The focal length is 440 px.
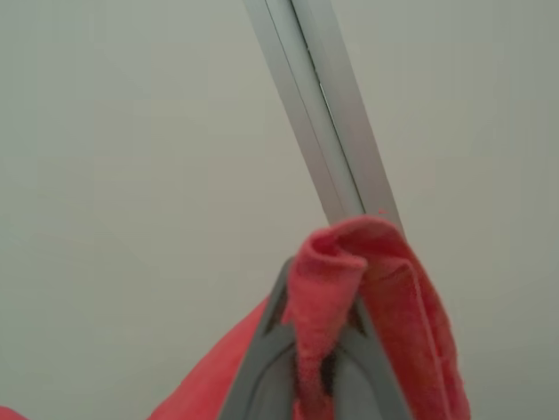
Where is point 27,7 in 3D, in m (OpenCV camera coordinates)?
(-0.244, -0.197, 0.453)

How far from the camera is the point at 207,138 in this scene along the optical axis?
0.430m

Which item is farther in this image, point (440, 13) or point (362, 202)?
point (362, 202)

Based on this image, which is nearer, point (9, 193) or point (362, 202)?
point (362, 202)

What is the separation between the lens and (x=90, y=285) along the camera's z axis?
0.535 m

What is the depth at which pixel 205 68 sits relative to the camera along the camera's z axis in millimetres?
410

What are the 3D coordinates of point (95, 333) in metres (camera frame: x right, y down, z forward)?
(-0.233, 0.157, 0.558)

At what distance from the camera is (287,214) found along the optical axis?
0.429 m

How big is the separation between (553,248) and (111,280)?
471 mm

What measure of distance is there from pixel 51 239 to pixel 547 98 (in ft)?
1.753

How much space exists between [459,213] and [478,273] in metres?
0.063

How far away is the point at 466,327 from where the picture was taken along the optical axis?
40.9 cm

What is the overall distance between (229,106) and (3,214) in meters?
0.326

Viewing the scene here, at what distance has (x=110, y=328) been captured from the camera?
1.797ft

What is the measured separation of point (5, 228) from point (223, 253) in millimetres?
284

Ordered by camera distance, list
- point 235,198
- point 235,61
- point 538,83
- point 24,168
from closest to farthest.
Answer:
point 538,83, point 235,61, point 235,198, point 24,168

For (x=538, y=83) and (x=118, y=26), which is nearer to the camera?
(x=538, y=83)

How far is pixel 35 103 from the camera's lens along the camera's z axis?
480mm

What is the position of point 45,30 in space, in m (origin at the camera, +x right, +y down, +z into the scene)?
(-0.228, -0.175, 0.454)

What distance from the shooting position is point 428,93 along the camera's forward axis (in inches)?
14.08

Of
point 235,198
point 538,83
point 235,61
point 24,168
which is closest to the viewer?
point 538,83

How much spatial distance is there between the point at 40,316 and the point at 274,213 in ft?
1.198

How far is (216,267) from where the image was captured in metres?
0.473
